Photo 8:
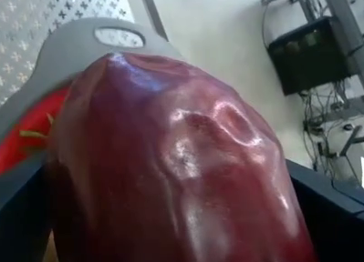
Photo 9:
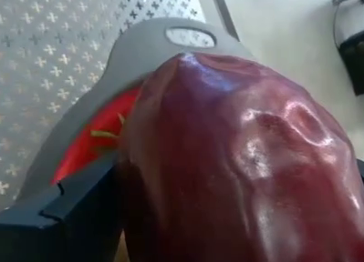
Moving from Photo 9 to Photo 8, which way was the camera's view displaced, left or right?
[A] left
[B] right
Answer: [B] right
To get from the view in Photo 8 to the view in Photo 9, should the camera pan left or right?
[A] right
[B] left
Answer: [B] left
